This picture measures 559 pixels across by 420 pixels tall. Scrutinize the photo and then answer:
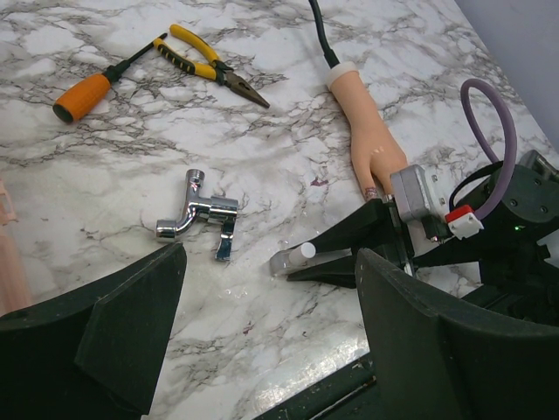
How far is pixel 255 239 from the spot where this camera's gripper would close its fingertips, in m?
0.235

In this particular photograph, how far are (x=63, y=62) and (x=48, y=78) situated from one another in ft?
0.091

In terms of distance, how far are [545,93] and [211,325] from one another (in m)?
0.810

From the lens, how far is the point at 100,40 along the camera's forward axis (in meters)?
0.409

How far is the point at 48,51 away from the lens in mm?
379

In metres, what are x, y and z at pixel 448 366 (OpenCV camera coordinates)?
(0.032, 0.029, 0.066)

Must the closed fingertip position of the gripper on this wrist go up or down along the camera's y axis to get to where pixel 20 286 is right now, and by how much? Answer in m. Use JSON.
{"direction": "down", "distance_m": 0.023}

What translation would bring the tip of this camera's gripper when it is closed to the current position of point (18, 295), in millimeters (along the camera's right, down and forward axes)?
(-145, 28, 46)

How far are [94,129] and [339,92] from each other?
320mm

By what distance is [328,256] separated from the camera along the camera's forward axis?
403 mm

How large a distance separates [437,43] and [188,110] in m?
0.562

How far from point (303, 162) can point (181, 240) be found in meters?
0.189

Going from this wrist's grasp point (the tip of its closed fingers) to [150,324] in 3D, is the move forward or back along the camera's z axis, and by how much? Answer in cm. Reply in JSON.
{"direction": "back", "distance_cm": 3.7}

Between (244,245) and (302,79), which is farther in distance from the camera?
(302,79)

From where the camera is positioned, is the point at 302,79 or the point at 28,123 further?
the point at 302,79

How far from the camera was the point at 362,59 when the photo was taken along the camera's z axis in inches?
22.86

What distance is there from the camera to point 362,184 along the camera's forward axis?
45.6cm

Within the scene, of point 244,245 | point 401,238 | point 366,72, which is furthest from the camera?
point 366,72

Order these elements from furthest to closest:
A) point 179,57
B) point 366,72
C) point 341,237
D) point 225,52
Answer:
point 366,72, point 225,52, point 179,57, point 341,237

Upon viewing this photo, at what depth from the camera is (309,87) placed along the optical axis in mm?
508

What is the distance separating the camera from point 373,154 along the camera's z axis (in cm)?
45.7

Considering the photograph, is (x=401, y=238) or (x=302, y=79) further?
(x=302, y=79)

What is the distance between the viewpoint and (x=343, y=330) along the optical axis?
378 mm

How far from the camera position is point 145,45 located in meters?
0.430

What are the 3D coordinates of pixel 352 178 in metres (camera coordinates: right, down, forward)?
(0.097, -0.049, 0.469)

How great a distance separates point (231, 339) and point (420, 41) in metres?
0.662

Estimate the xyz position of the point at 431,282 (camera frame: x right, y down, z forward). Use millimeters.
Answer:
(197, 89, 449)
